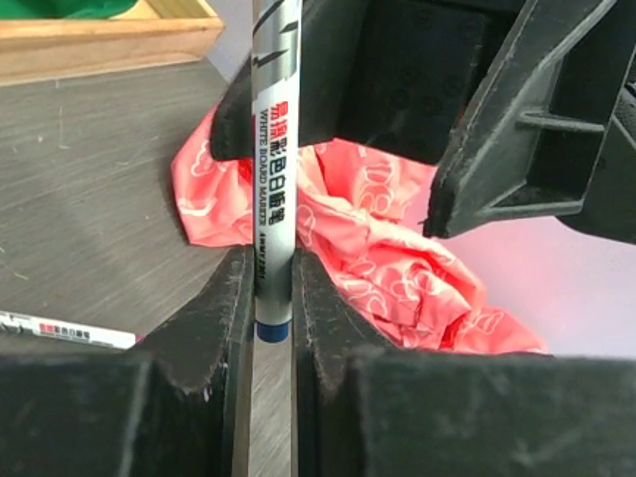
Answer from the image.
* **farther from viewpoint the point at (481, 289) vs the point at (426, 423):** the point at (481, 289)
* **depth reading for the point at (375, 301):** 21.5in
* **measured depth of the point at (165, 269):** 16.4in
* **spatial distance the point at (481, 289) to the point at (564, 335):** 6.0in
* **the point at (516, 266) vs the point at (131, 316) farther:** the point at (516, 266)
* **camera depth of the point at (564, 335):** 26.3in
